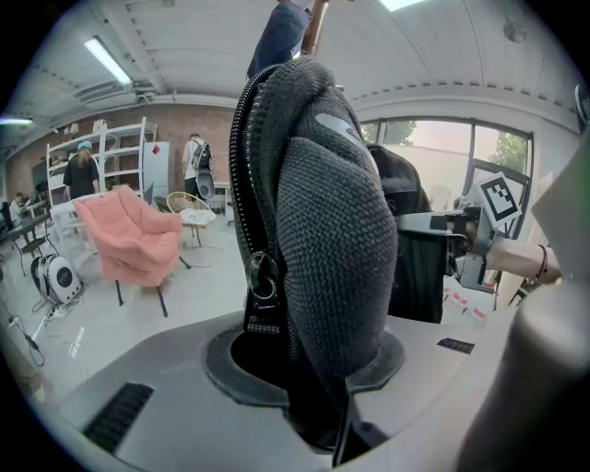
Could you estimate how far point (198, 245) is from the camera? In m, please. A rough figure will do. ~1.6 meters
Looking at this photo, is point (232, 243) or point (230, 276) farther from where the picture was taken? point (232, 243)
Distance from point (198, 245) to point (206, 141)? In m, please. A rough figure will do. ~2.5 meters
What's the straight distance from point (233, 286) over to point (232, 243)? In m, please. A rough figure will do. ~0.9 meters
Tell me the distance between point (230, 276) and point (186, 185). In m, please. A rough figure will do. ~1.7 meters
